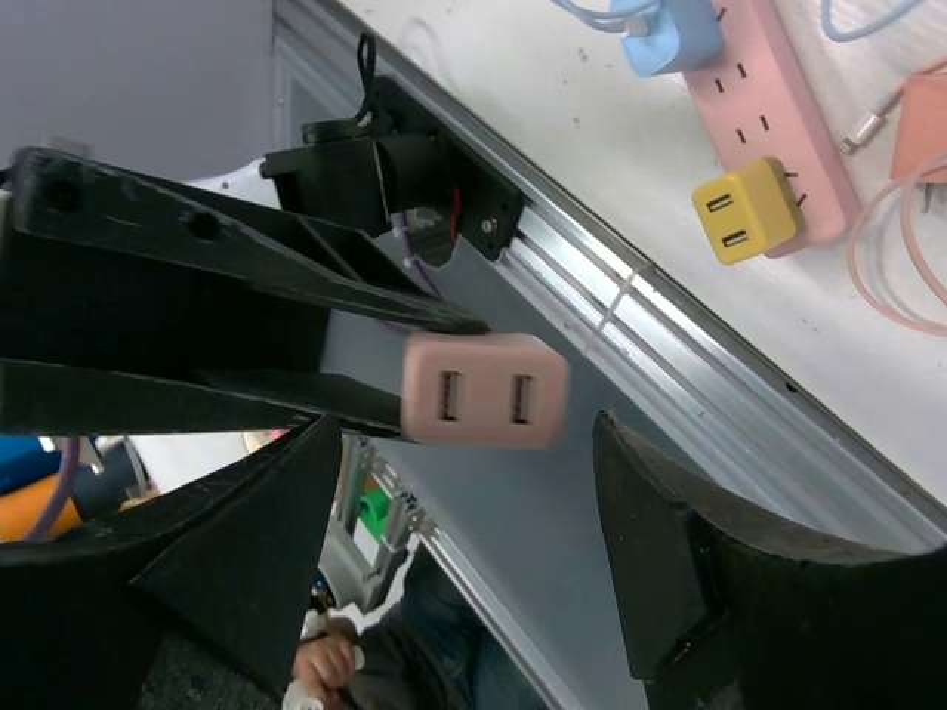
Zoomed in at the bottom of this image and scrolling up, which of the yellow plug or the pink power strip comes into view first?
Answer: the yellow plug
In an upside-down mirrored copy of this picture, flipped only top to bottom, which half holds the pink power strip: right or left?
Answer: right
